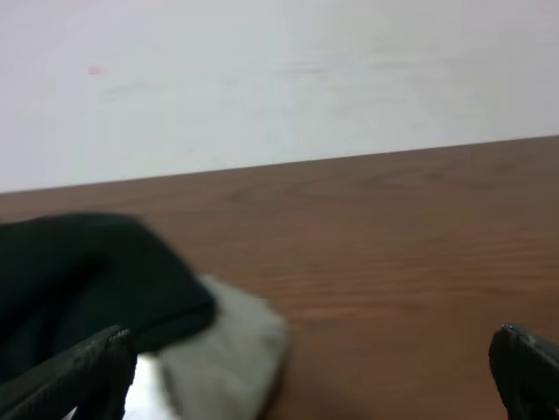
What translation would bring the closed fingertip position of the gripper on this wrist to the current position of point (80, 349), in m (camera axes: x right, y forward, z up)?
(-0.049, -0.014, 0.005)

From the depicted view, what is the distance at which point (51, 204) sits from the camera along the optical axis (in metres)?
0.56

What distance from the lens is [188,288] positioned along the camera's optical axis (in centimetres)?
23.2

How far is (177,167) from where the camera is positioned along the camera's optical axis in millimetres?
607

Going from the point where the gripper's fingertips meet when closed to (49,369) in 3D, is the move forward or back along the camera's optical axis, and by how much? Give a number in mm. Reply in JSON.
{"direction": "back", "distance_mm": 22}

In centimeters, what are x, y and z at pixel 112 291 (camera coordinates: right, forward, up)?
(-9.2, 21.9, -4.5)

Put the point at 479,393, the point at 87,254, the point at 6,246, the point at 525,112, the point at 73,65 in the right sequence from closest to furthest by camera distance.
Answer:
the point at 6,246
the point at 87,254
the point at 479,393
the point at 73,65
the point at 525,112

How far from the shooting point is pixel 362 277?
364 millimetres

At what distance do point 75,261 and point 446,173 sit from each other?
0.49m

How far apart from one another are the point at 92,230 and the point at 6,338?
76 mm

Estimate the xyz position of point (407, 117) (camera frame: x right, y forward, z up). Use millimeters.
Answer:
(205, 589, 148)

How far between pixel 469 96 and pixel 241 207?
40.4cm

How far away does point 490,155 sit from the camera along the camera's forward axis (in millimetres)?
576

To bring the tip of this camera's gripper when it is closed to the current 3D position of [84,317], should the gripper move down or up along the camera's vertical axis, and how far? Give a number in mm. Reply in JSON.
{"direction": "down", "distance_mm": 22}

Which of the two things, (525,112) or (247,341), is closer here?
(247,341)

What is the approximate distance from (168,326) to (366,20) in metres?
0.48

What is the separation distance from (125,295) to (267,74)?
0.41 m

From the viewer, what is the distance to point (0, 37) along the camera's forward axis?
0.51m

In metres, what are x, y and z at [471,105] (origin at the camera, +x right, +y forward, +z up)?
(0.312, 0.587, 0.170)

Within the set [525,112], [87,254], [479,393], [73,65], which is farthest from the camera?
[525,112]

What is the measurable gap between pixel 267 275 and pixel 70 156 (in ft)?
1.28

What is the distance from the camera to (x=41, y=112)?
555mm

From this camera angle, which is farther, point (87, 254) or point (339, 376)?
point (339, 376)

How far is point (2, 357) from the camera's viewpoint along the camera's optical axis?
0.599 ft

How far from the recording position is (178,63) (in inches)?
20.99

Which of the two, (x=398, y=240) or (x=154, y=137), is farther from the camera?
(x=154, y=137)

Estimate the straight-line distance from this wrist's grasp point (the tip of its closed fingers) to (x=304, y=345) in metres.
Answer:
0.22
